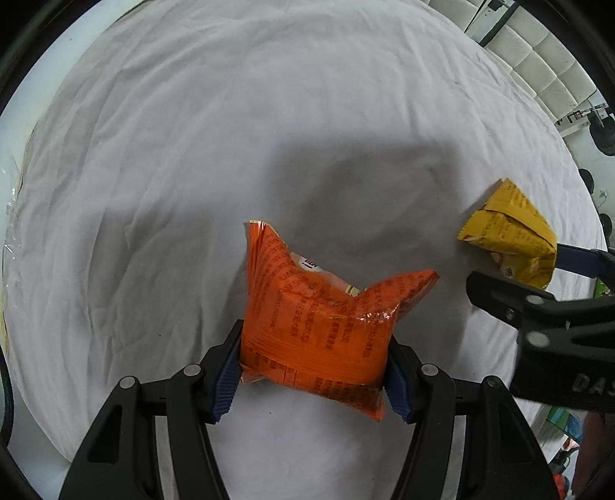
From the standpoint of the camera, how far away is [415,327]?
10.9 cm

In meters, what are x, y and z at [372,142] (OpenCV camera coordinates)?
(0.032, -0.060, 0.106)

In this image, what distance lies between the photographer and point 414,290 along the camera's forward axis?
88mm

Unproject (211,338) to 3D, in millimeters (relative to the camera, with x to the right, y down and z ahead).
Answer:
(-46, 37, 101)

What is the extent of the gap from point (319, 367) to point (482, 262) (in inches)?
4.40

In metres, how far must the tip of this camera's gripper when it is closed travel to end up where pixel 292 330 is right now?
0.05

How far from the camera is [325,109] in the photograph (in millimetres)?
104

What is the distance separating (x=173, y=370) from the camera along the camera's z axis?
0.324 ft

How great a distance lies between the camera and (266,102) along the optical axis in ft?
0.33

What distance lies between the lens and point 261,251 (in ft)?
0.32

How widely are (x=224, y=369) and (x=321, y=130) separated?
0.11 meters

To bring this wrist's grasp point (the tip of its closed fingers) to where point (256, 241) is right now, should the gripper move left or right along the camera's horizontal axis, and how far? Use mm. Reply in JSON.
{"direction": "left", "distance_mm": 22}

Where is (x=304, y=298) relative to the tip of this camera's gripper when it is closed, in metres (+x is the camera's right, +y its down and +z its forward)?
(-0.001, -0.021, -0.046)

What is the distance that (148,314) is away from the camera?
9.7 cm

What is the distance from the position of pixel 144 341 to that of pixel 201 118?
120 mm

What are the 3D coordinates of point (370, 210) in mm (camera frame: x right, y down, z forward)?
(29, -23, 107)

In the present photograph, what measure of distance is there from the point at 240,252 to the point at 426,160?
108mm

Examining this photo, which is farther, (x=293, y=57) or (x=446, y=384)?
(x=293, y=57)

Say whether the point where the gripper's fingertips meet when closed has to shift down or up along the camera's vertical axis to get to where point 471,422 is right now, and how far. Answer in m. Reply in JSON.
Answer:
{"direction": "down", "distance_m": 0.026}

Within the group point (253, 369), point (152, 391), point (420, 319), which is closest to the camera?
point (152, 391)

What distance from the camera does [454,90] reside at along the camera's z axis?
0.370ft

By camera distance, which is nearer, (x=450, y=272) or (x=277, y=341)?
(x=277, y=341)

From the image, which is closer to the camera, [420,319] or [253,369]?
[253,369]

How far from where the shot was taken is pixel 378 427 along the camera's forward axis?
10.9cm

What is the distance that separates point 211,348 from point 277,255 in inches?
1.87

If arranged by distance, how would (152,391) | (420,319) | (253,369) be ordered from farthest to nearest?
(420,319)
(253,369)
(152,391)

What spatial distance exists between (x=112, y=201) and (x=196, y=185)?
0.05m
